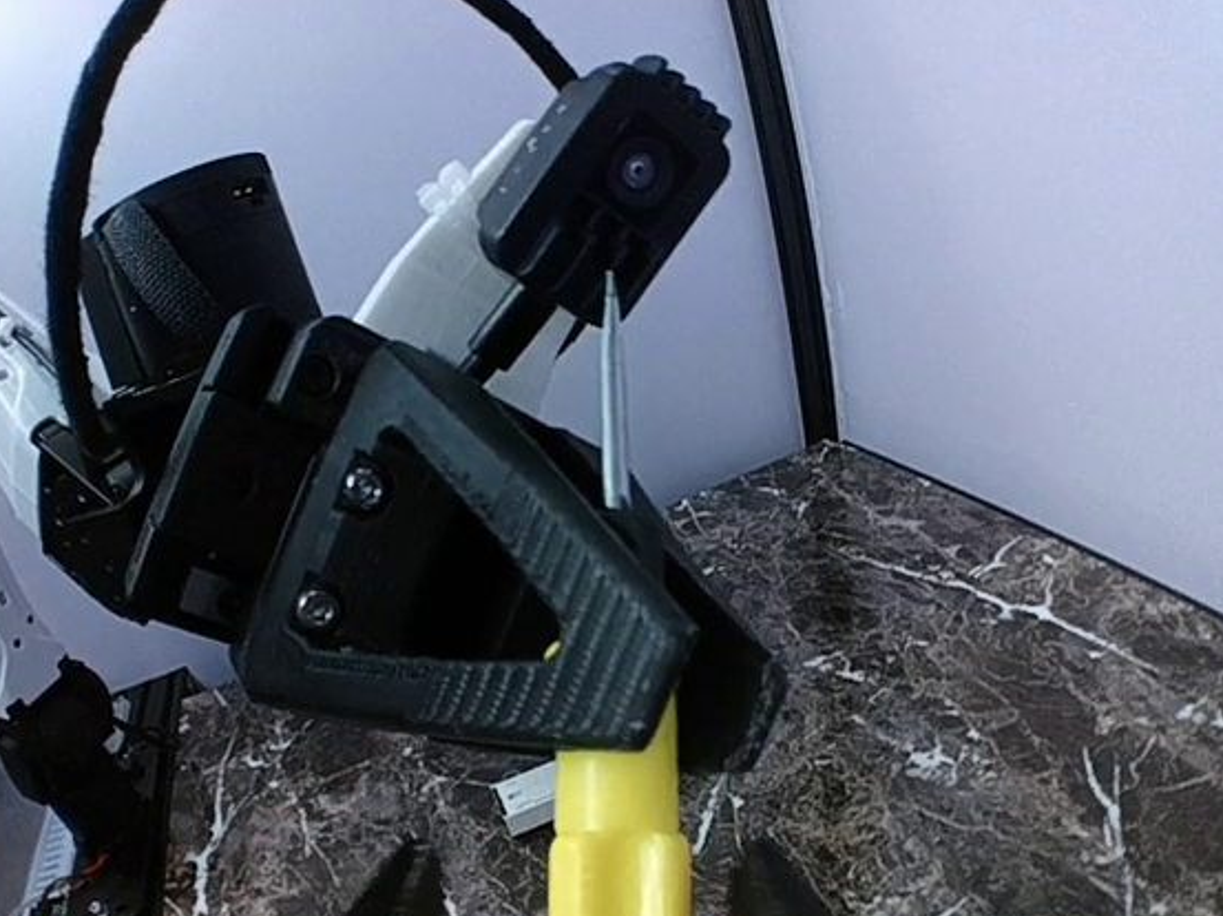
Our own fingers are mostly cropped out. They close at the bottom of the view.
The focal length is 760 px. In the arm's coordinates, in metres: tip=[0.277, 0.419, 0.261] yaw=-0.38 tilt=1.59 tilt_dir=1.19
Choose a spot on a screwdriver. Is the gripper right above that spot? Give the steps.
Screwdriver: at (620, 859)
Going straight down, the gripper lands at: (589, 875)
Error right in the image ≈ 0.006 m
Error up in the image ≈ -0.008 m, after correcting for the viewing angle (in raw pixels, the point is above the landing spot)
Image right, in the arm's axes = (cos(yaw), sin(yaw)) = (cos(-0.38), sin(-0.38)) = (0.929, -0.371)
Image up, in the arm's axes = (-sin(yaw), cos(yaw)) = (0.371, 0.929)
Move = error right · image right + error up · image up = 0.006 · (0.929, -0.371) + (-0.008) · (0.371, 0.929) = (0.003, -0.010) m
Target = tip + move = (0.277, 0.419) + (0.003, -0.010) = (0.280, 0.409) m
Length of the move = √(0.003² + (-0.010)²) = 0.010 m
Lined up (within 0.02 m)? 0.010 < 0.02, so yes
